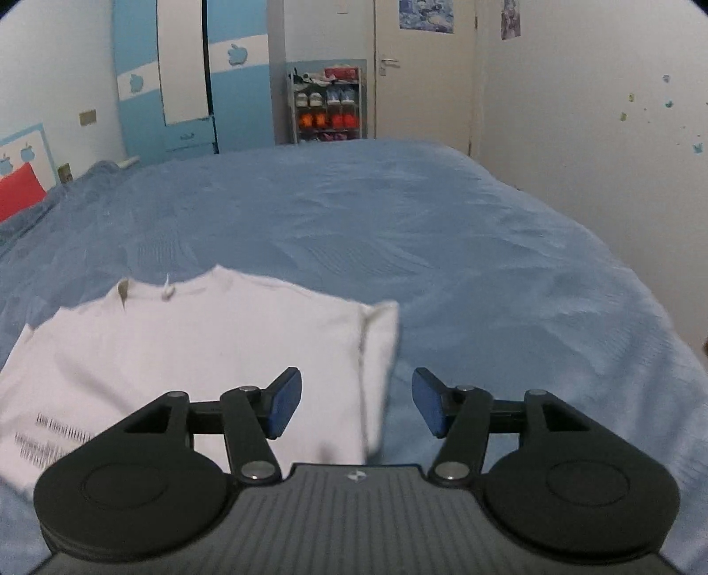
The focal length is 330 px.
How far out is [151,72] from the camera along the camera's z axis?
1478mm

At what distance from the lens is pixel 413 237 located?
0.463 metres

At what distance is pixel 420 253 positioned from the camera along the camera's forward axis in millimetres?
426

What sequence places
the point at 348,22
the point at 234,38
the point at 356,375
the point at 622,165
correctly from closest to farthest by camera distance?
the point at 356,375
the point at 622,165
the point at 234,38
the point at 348,22

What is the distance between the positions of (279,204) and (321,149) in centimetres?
48.8

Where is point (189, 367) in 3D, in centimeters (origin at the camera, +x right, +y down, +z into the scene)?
(-16.1, 6.3, 28.9)

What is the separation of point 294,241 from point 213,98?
1.871 m

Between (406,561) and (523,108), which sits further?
(523,108)

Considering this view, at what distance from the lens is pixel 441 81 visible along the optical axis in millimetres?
2099

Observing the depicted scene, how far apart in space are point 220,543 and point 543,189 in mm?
1973

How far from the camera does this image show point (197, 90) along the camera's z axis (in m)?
1.612

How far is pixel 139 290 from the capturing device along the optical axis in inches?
15.79

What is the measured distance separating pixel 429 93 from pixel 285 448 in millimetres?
2668

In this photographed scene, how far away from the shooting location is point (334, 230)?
1.630 ft

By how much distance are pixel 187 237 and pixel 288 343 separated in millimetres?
361

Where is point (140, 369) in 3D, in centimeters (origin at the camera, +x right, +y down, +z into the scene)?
(-22.0, 6.9, 28.5)

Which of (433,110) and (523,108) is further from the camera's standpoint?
(433,110)

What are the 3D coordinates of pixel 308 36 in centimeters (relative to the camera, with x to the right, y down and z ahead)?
(-34.6, -198.1, 186.5)

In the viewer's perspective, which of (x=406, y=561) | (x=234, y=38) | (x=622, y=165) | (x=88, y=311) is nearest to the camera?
(x=406, y=561)

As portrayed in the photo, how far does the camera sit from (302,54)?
1.942 m

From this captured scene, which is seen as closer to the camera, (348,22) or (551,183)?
(551,183)

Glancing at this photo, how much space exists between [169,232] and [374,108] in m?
2.200

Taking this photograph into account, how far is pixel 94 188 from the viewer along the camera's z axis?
945 millimetres
